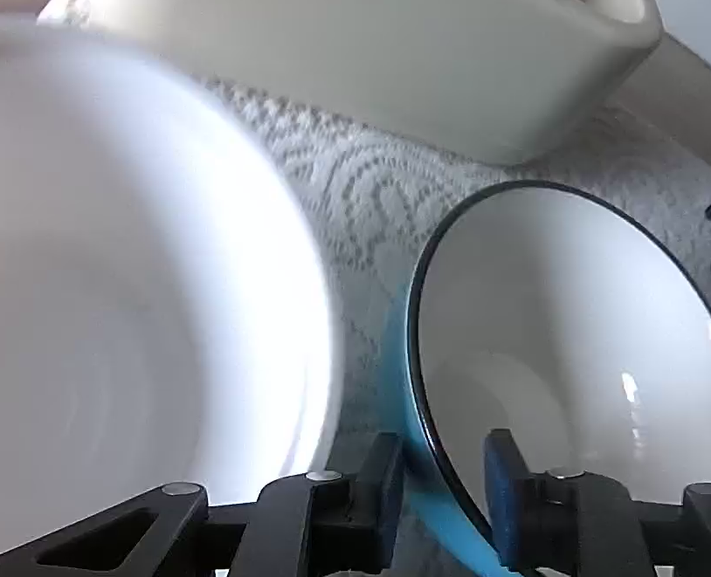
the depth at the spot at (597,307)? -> The camera is 21.5 cm from the spot at (597,307).
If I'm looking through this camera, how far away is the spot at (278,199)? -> Roughly 15.8 cm.
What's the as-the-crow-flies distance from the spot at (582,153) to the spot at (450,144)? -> Roughly 10.5 cm in a straight line.
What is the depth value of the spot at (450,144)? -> Its depth is about 28.9 cm.
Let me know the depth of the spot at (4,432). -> 17.3 cm or so.
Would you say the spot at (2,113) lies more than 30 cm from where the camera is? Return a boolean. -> false
